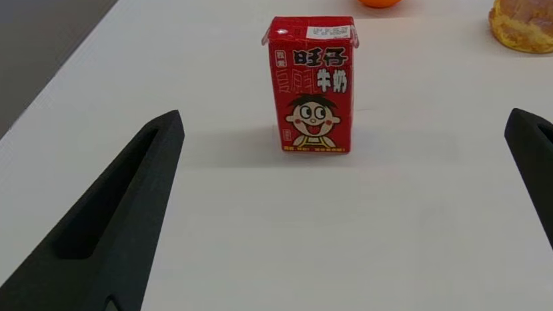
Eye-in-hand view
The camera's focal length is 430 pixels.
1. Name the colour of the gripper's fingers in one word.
Black
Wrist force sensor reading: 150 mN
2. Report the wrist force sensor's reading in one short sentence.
The wrist force sensor reads 150 mN.
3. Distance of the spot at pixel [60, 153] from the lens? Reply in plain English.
The camera sees the spot at pixel [60, 153] at a depth of 325 mm.
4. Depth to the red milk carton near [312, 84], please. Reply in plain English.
The red milk carton near [312, 84] is at a depth of 259 mm.
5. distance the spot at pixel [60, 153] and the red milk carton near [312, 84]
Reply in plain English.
As the crow flies, the spot at pixel [60, 153] to the red milk carton near [312, 84] is 193 mm.
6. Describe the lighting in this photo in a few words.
Soft, even indoor lighting
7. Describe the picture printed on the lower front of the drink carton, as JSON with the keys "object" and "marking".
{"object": "drink carton", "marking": "cartoon child's face with a smile"}
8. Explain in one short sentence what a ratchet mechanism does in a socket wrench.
It lets the wrench turn a fastener in one direction while the handle swings back freely in the other.
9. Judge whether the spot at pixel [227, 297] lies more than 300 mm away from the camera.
No.
